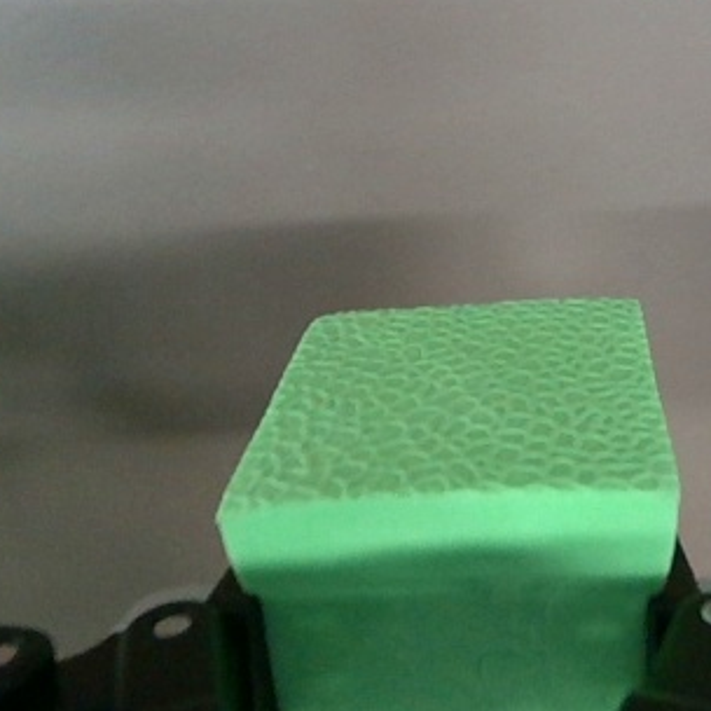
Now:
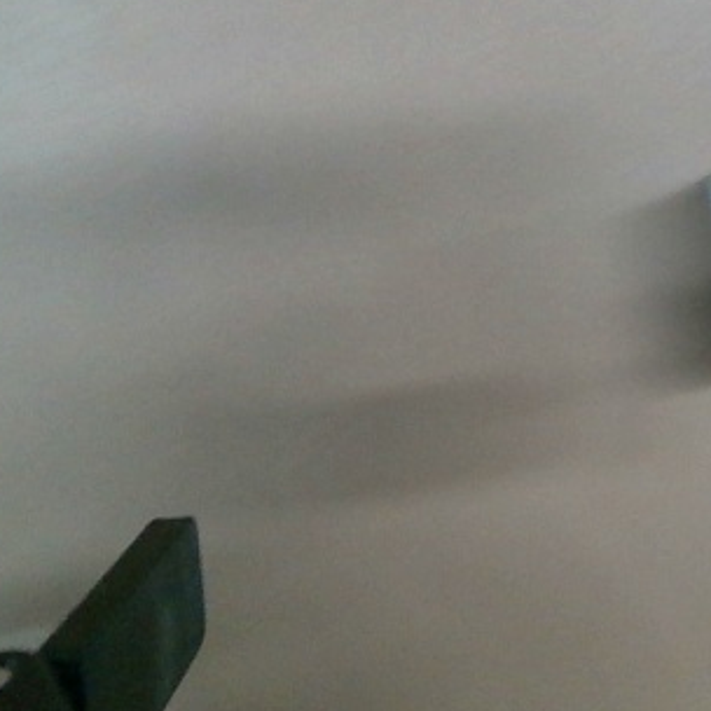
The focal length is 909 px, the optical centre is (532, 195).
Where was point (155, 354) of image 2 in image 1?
[477, 185]
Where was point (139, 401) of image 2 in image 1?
[450, 232]
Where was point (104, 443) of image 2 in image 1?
[404, 271]
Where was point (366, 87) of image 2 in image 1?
out of view
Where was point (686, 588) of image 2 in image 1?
out of view
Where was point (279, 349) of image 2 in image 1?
[609, 196]
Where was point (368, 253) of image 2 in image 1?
out of view
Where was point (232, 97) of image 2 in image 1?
out of view
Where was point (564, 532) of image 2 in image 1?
out of view
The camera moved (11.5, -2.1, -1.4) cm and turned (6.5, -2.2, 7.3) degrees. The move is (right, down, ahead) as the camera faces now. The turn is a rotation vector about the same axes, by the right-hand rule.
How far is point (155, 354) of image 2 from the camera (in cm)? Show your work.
Same point in image 1: (477, 185)
Lens distortion: small
With the camera's turn undone = (477, 185) rotated by (-6.5, 2.2, -7.3) degrees = (517, 293)
Shift in x = 517 − 155 = 362 px
Pixels from centre = 517 − 532 = -15 px
Depth = (focal length × move right − pixels from centre × move ahead) ÷ shift = (909 × 11.5 − (-15) × (-1.4)) ÷ 362 = (10453.5 − 21) ÷ 362 = 10432.5 ÷ 362 = 28.8 cm
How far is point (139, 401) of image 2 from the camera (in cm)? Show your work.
Same point in image 1: (450, 232)
Lens distortion: small
With the camera's turn undone = (450, 232) rotated by (-6.5, 2.2, -7.3) degrees = (496, 344)
Shift in x = 496 − 139 = 357 px
Pixels from centre = 496 − 532 = -36 px
Depth = (focal length × move right − pixels from centre × move ahead) ÷ shift = (909 × 11.5 − (-36) × (-1.4)) ÷ 357 = (10453.5 − 50.4) ÷ 357 = 10403.1 ÷ 357 = 29.1 cm
